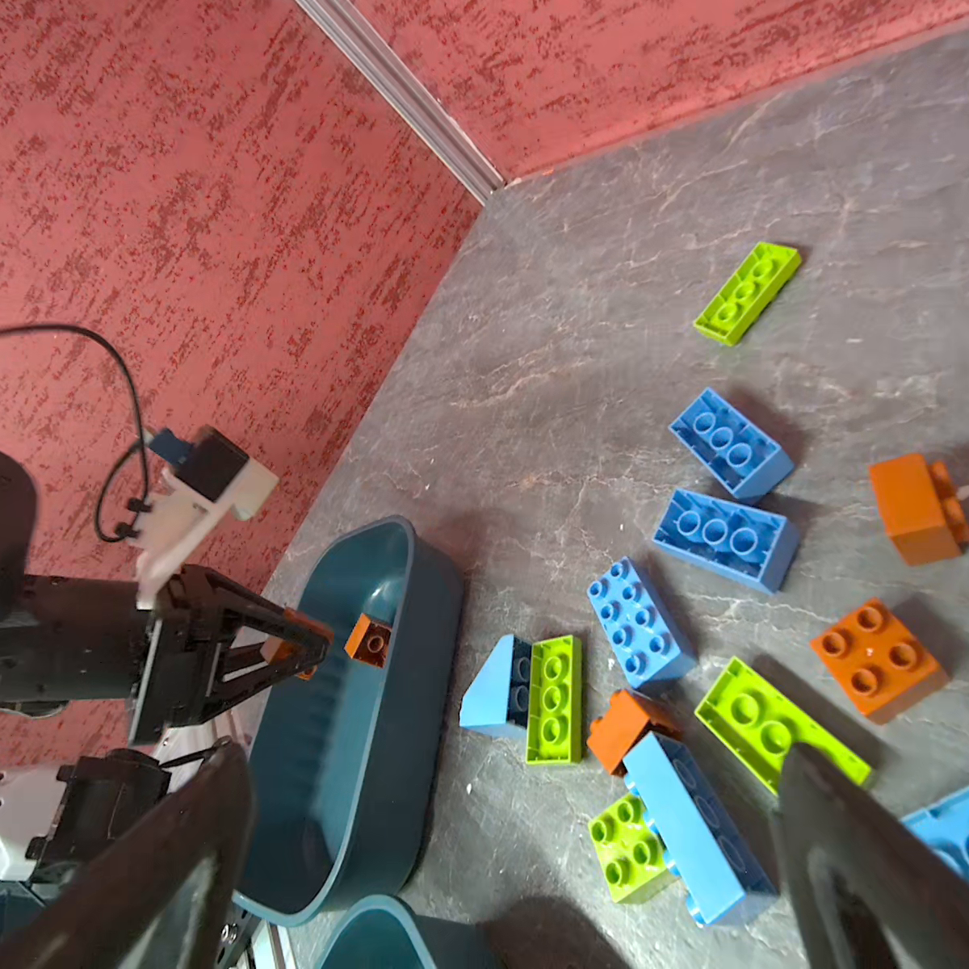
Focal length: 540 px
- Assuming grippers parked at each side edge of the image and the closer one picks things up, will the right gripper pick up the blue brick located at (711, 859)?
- yes
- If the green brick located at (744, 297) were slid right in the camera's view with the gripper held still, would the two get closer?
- no
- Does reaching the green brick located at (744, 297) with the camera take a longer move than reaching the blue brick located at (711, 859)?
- yes
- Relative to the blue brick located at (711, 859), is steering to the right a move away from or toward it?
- toward
